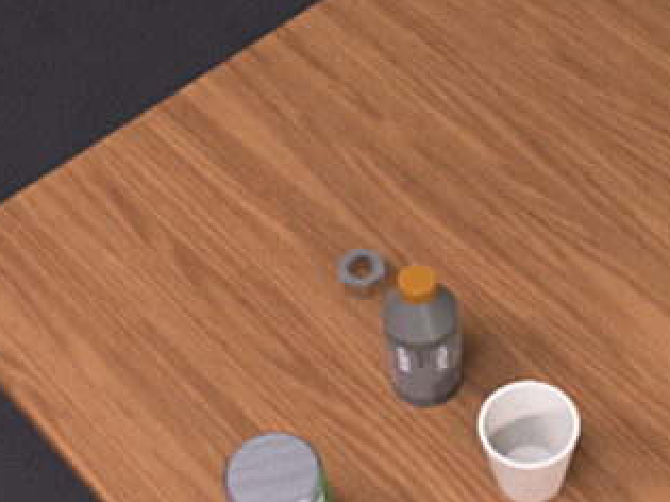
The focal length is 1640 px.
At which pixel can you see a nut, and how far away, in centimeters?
[364, 283], 141.3 centimeters

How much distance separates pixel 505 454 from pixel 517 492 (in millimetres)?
46

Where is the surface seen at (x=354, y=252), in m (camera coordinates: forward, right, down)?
(1.436, 0.017, 0.001)

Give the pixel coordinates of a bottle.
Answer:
(422, 339)

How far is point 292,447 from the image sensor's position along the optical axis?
121.6 centimetres

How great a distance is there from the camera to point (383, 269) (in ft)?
4.662

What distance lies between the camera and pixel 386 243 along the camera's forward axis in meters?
1.464

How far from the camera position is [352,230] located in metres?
1.477

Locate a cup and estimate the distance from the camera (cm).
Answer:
(528, 439), 131.2 cm

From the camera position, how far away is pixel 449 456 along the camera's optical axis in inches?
52.14

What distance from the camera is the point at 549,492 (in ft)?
4.197

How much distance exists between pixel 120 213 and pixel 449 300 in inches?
14.68

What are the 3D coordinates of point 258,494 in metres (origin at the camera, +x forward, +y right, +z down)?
(1.196, -0.055, 0.175)

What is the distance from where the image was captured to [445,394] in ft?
4.416

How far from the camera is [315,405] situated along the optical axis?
1.368m
